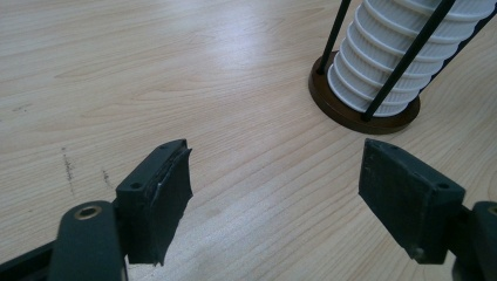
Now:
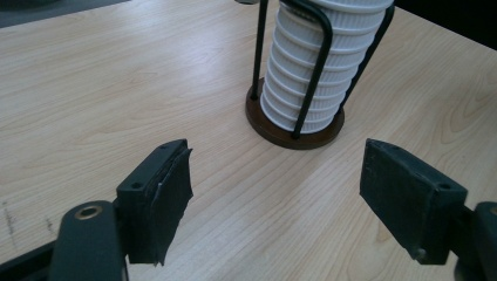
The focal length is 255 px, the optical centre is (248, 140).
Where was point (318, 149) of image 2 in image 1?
[388, 135]
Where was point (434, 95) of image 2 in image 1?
out of view
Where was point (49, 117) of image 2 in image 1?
[107, 69]
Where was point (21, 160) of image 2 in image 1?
[79, 109]
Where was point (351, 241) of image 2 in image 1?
hidden
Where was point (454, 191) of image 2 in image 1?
on the gripper
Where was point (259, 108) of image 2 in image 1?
[326, 84]
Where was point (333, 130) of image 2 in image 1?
[407, 117]
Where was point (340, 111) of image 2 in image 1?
[417, 97]
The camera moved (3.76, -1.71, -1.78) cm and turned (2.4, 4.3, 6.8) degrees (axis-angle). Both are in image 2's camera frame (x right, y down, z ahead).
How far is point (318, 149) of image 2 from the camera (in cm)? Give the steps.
In image 1: (388, 135)
Lens distortion: small
With the camera's turn undone = (388, 135) rotated by (-2.4, -4.3, -6.8) degrees = (363, 131)
Disparity in x = 363 − 318 = 45 px
Pixels from centre = 363 − 248 = 115 px
Depth = (focal length × move right − pixels from centre × move ahead) ÷ disparity = (255 × 3.76 − 115 × (-1.78)) ÷ 45 = (958.8 − (-204.7)) ÷ 45 = 1163.5 ÷ 45 = 25.9 cm
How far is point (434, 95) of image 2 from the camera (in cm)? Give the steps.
In image 1: out of view, so can't triangulate
Depth ≈ 33.1 cm
